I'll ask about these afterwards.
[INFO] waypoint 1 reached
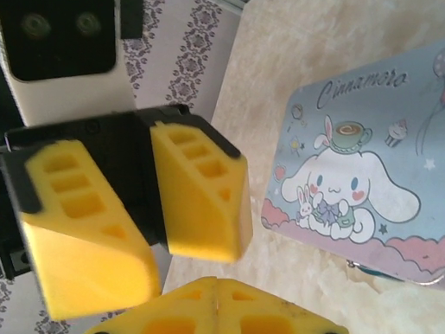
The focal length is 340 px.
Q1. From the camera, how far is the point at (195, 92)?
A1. approx. 80.8cm

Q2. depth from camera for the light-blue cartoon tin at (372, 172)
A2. approx. 20.3cm

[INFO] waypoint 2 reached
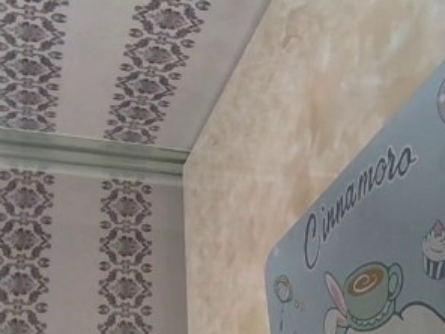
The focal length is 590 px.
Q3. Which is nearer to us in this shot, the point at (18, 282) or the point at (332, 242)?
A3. the point at (332, 242)

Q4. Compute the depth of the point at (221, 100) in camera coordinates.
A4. approx. 67.6cm

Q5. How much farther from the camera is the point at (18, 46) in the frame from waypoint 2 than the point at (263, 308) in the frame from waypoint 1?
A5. 59.6cm

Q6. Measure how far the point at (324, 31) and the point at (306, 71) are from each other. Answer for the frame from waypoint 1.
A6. approx. 5.3cm

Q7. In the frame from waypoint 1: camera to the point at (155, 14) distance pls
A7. approx. 76.1cm

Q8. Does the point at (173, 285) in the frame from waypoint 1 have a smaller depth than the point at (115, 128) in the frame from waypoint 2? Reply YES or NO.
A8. YES

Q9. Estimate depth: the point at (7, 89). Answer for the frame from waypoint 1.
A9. approx. 18.8cm

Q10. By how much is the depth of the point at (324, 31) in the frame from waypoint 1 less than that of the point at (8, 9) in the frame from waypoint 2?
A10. 18.8cm

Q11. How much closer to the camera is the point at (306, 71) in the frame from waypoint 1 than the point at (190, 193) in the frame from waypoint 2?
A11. 32.5cm

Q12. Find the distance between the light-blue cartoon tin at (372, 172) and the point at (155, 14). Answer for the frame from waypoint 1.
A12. approx. 69.9cm

